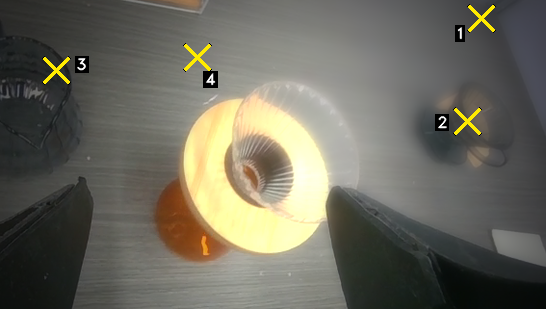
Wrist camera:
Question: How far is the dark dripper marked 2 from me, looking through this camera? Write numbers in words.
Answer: Sixty-one centimetres.

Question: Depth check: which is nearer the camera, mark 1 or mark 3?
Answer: Mark 3.

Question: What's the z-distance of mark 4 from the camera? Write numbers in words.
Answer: Fifty centimetres.

